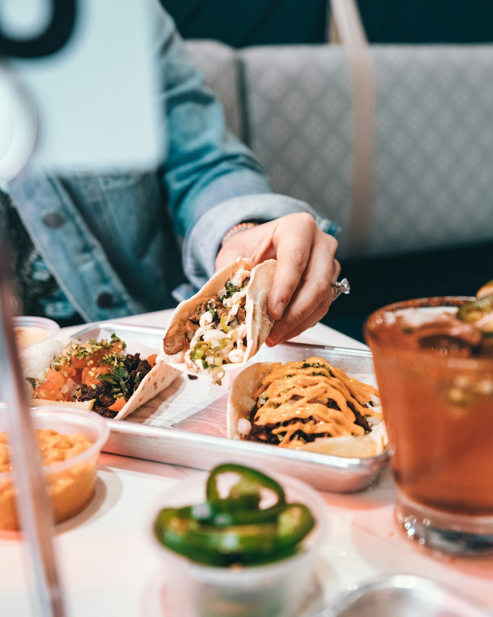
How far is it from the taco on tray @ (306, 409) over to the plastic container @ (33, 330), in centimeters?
34.1 centimeters
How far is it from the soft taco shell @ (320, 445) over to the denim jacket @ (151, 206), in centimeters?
62.1 centimeters
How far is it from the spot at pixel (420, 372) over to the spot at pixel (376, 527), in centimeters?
12.1 centimeters
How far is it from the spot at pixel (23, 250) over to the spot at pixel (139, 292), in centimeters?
17.8 centimeters
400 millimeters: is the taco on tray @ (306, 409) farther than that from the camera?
yes
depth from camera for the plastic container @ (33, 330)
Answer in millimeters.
835 millimeters
